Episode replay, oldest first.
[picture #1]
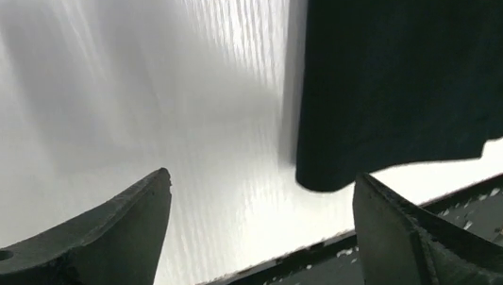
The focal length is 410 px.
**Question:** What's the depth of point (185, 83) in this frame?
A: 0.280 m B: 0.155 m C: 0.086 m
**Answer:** B

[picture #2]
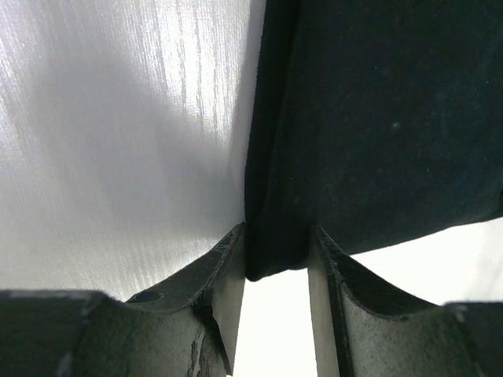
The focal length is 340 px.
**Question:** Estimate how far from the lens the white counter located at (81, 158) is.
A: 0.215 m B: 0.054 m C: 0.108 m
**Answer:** C

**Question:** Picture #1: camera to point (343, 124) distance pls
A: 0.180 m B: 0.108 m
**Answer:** A

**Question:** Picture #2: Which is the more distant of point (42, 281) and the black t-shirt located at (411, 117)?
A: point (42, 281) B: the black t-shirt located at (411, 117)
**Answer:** B

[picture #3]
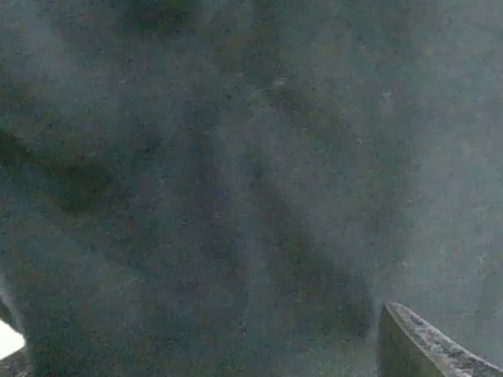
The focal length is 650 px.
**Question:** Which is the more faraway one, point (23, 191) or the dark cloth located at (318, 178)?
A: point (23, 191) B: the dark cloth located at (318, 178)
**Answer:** B

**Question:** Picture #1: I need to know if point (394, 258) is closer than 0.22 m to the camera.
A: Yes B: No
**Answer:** A

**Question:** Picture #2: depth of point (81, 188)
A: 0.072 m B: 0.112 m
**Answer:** B

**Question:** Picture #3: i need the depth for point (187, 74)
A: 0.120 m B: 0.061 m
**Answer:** A

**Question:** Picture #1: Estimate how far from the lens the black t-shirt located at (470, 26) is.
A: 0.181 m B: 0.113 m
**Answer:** A

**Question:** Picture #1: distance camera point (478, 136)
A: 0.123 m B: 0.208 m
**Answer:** B

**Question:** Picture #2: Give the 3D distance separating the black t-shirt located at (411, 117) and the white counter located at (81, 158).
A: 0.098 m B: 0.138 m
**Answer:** B

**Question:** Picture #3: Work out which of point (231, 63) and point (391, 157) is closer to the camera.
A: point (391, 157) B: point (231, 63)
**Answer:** B

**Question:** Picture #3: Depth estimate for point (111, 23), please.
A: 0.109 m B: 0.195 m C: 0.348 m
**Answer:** A

